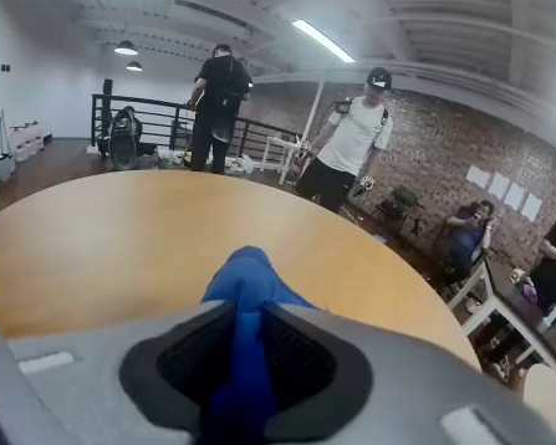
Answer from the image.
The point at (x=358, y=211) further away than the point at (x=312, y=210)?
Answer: Yes
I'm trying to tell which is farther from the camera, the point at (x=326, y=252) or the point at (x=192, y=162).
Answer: The point at (x=192, y=162)
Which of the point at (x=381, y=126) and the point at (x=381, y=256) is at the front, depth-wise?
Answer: The point at (x=381, y=256)
